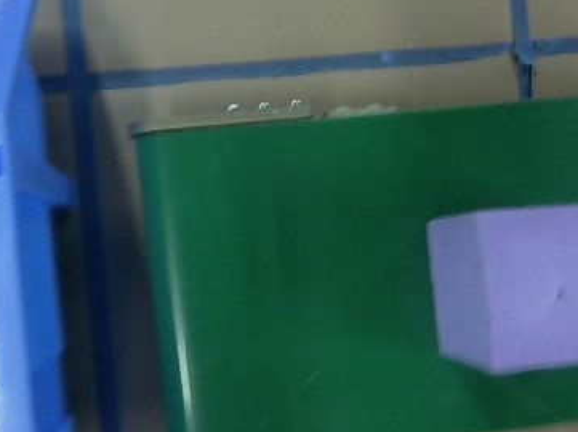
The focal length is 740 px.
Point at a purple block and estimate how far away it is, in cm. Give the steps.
Pixel: (530, 280)
Endpoints: (525, 208), (539, 369)
Span in pixels = √((539 - 525)² + (369 - 208)²) = 162 px
Physical span ≈ 6.2 cm
Distance from the camera = focal length · physical span / span in pixels = 740 · 6.2 / 162 = 28.3 cm
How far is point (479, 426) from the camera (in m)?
0.325
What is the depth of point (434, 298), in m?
0.327
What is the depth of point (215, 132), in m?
0.323
